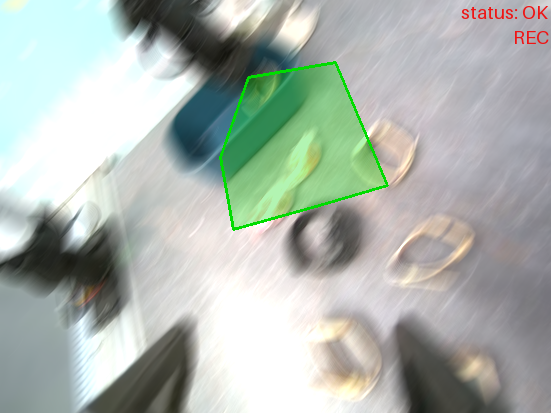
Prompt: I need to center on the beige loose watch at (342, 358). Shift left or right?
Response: Right, I think.

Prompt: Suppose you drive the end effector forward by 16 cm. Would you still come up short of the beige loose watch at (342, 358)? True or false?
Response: false

